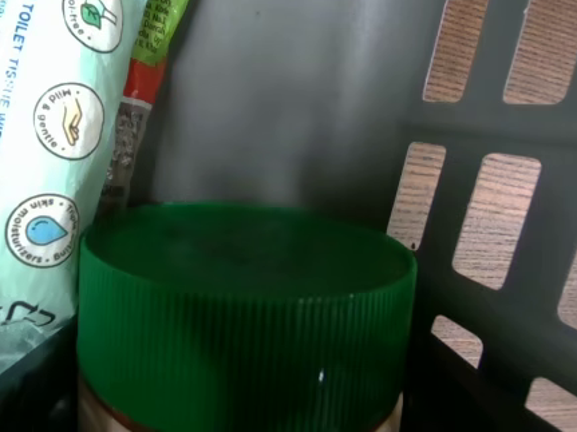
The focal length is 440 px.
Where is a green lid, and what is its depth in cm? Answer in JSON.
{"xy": [296, 343], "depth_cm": 6.6}
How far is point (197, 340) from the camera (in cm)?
6.6
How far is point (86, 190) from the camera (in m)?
0.089
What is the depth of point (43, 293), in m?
0.087
